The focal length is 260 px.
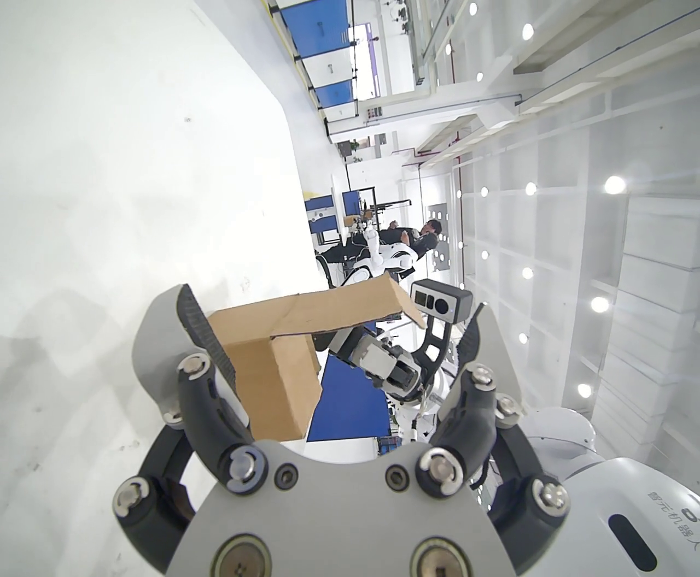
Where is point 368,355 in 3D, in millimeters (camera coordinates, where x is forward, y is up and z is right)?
(288, -66, 31)

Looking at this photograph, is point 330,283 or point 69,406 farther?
point 330,283

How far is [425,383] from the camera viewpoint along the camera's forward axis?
1.029 feet

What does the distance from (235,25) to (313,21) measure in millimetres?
2199

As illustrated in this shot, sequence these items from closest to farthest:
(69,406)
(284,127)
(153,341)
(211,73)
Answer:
(153,341), (69,406), (211,73), (284,127)

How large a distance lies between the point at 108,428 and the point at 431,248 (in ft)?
8.76

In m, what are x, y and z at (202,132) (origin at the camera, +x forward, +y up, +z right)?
(0.252, 0.163, -0.138)

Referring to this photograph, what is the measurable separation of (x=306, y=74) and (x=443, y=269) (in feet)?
17.68

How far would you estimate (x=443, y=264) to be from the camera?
705.7cm

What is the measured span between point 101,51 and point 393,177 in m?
7.18

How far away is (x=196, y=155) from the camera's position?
0.781 ft

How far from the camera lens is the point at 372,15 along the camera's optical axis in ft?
16.67

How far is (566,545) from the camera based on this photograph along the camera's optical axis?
11.17 inches

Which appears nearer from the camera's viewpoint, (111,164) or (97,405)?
(97,405)

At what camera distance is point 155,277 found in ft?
0.57

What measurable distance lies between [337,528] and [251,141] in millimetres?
440

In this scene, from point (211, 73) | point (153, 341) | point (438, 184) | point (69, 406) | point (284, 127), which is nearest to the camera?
point (153, 341)

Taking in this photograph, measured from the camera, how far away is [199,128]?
0.25 m

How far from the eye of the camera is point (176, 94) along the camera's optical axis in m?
0.22

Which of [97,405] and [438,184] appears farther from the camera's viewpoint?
[438,184]

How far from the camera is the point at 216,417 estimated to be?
0.220 feet

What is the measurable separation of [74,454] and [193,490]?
0.314 ft

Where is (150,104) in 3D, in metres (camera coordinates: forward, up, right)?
(0.185, 0.144, -0.143)
